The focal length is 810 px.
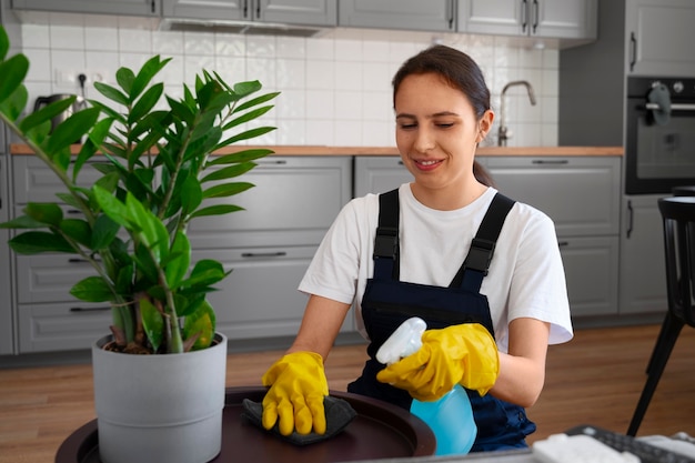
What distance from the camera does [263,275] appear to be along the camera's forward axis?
3596mm

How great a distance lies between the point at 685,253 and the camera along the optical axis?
223 cm

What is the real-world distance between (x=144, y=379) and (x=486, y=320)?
70 cm

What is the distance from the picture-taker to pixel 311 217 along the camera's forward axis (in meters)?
3.65

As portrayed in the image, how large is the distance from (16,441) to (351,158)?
185 cm

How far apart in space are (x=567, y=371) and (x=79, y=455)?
273cm

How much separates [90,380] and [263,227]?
3.16 ft

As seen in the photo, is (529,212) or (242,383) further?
(242,383)

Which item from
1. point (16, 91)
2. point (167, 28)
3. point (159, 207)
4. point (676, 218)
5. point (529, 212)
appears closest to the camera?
point (16, 91)

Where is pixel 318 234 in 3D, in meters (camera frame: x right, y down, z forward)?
(-0.13, 0.02, 3.67)

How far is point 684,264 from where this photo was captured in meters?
2.25

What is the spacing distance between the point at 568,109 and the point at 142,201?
4119 mm

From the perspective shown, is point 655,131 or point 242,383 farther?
point 655,131

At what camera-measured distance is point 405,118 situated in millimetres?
1385

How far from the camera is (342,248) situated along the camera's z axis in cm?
145

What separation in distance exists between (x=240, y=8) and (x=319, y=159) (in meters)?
0.79

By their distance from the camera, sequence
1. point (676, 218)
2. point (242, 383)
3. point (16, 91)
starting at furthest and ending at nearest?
point (242, 383), point (676, 218), point (16, 91)

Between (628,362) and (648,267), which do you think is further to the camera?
(648,267)

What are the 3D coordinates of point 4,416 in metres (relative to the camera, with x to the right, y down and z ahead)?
(-1.16, 0.63, 2.75)

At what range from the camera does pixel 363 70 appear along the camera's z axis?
4316 millimetres

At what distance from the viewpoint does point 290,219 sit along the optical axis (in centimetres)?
361

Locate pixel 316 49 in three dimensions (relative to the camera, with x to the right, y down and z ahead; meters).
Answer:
(-0.16, -0.94, 4.21)

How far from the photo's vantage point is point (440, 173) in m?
1.39
